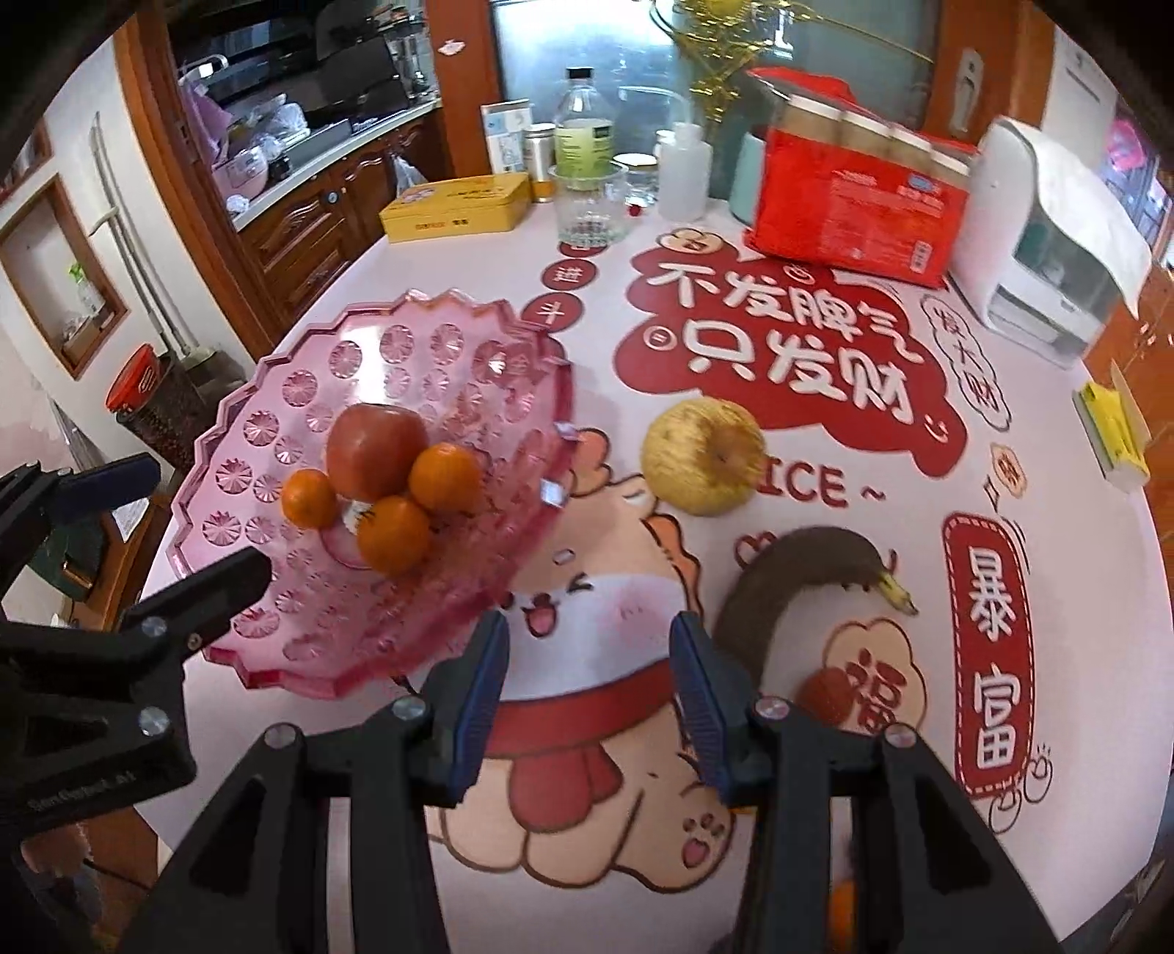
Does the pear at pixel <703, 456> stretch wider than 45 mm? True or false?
true
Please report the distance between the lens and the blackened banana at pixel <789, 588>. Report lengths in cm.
The camera is 21.4 cm from the blackened banana at pixel <789, 588>.
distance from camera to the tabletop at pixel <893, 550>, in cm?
24.6 cm.
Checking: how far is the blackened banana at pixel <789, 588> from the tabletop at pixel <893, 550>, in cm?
Best guess: 10.3 cm.
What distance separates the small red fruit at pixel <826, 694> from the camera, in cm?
Somewhere near 18.5 cm.
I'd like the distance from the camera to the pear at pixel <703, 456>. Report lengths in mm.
That's 224 mm.
